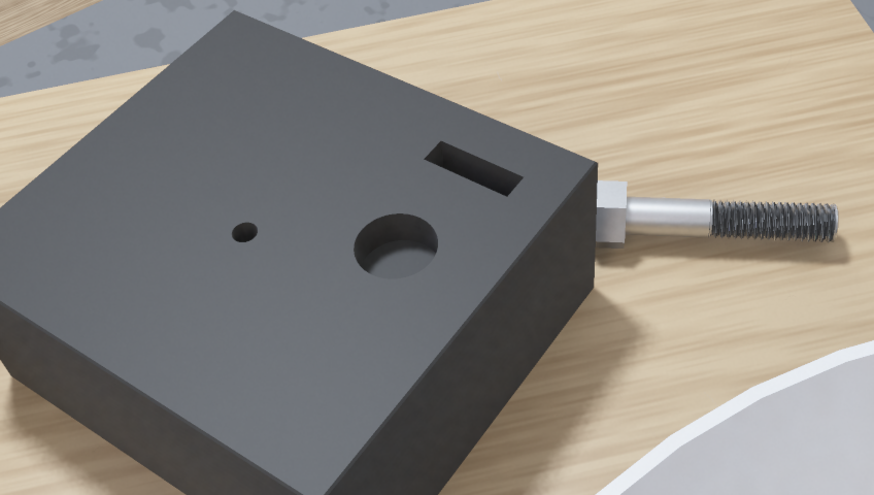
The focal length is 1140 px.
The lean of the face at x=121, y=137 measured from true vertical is 90°.
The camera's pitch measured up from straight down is 40°.
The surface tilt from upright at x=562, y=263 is 0°.
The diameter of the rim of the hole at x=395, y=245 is 0.02 metres.
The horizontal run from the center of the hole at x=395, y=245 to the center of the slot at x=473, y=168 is 0.03 metres.
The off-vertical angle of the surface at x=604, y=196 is 90°.
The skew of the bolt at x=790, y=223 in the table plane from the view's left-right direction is 7°.
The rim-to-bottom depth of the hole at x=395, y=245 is 0.01 metres.
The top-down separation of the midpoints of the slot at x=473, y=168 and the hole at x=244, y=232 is 0.05 metres.
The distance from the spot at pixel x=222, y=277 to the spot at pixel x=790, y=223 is 0.14 metres.
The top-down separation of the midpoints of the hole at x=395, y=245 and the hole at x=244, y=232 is 0.03 metres.
